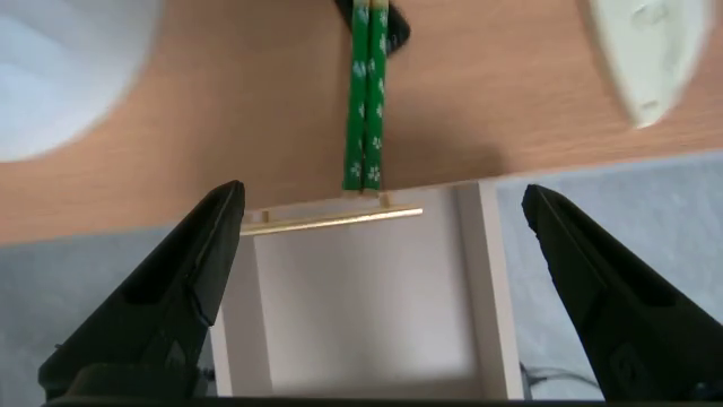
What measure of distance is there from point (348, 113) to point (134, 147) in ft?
0.339

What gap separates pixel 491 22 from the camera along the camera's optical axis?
0.173 meters

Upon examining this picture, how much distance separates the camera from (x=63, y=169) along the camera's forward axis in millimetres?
177

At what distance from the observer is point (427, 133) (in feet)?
0.565

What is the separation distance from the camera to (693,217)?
0.901 metres

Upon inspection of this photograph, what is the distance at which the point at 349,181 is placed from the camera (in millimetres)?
159

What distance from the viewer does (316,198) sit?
0.571 ft

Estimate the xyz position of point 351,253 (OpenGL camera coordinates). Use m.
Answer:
(-0.014, -0.080, -0.576)

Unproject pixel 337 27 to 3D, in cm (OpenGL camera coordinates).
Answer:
(-1.1, 8.3, -17.5)

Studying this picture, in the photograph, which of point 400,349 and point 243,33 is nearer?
point 243,33

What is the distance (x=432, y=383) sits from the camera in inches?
22.52

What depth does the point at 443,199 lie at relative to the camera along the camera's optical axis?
56.0 centimetres

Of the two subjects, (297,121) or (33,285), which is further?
(33,285)

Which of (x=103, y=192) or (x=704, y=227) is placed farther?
(x=704, y=227)

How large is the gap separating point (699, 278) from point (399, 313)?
82.4 centimetres

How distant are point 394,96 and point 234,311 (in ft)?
1.245

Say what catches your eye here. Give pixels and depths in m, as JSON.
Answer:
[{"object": "cream-white blade", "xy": [644, 51], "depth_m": 0.165}]

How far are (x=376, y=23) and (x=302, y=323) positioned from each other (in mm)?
504
